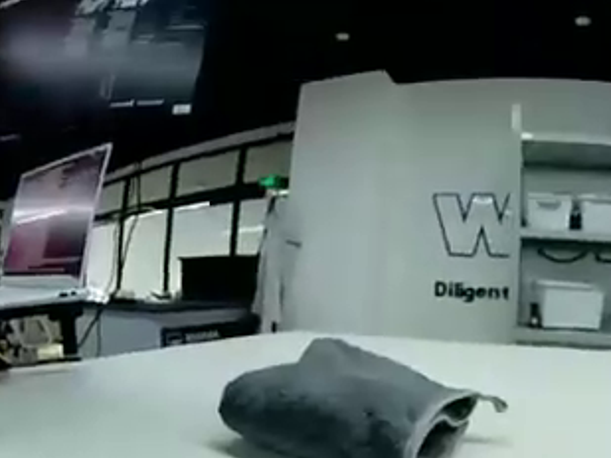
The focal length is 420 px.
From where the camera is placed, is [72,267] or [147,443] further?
[72,267]

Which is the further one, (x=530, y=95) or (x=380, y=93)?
(x=380, y=93)

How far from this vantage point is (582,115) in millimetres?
2564

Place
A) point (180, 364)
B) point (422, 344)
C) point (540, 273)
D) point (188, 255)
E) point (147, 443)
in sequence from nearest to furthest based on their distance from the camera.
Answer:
1. point (147, 443)
2. point (180, 364)
3. point (422, 344)
4. point (540, 273)
5. point (188, 255)

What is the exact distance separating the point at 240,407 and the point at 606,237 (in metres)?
2.31

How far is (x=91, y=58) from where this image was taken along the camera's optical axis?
687mm

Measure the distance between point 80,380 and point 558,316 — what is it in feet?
7.84

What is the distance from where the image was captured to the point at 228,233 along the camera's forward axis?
449.2 cm

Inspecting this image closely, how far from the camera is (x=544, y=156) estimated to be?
2.37 meters

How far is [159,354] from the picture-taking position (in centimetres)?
83.5

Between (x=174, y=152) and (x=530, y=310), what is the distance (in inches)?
173.82

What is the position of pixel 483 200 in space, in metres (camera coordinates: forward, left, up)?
(2.794, -1.245, 0.238)

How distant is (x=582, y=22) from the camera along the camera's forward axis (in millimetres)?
1978

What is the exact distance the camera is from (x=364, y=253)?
9.907ft

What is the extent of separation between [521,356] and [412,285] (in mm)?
2055

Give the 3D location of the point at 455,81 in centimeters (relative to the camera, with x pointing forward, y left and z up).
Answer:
(304.8, -110.9, 122.2)

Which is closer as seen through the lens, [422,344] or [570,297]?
[422,344]

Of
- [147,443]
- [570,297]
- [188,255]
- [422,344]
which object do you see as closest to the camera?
[147,443]

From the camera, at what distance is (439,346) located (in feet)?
3.44

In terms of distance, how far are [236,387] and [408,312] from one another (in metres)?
2.72

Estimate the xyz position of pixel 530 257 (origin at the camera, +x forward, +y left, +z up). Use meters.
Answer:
(2.552, -1.521, -0.152)

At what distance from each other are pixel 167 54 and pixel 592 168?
281.9 centimetres

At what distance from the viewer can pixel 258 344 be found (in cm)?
101.7
